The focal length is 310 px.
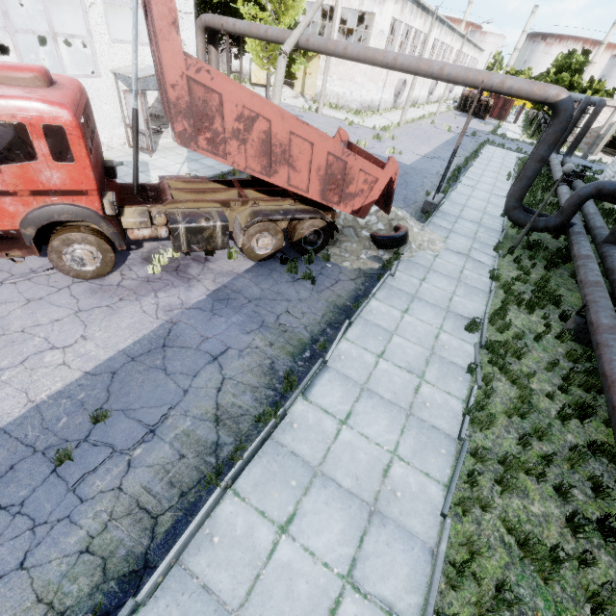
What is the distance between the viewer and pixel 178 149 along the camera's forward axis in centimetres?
1566

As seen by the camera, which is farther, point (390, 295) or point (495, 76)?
point (495, 76)

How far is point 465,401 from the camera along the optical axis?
659 cm

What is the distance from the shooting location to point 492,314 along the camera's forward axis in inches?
339

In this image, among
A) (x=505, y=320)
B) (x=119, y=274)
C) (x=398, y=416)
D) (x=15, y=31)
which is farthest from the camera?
(x=15, y=31)

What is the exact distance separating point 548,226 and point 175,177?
549 inches

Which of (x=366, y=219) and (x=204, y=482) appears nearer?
(x=204, y=482)

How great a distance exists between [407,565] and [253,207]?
8265 millimetres

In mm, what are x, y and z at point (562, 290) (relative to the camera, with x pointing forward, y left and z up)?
(10992, -9086, 635)

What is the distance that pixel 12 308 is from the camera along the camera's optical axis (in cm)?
653

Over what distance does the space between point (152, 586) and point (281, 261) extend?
7448mm

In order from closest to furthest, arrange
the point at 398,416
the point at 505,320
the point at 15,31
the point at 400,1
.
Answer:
the point at 398,416 < the point at 505,320 < the point at 15,31 < the point at 400,1

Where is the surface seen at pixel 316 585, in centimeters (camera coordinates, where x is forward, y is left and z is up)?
(399, -11, -359)

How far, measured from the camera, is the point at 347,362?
6891mm

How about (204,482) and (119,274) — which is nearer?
(204,482)

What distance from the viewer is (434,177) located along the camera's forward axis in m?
19.3

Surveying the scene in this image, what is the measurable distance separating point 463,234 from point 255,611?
1392 cm

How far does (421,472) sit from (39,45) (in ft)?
85.1

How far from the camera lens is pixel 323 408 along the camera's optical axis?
5.89m

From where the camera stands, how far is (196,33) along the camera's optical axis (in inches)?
617

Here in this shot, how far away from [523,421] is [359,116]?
3301cm

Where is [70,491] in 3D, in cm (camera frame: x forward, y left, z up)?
(432, 333, -257)

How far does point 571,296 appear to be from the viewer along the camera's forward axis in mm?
10727
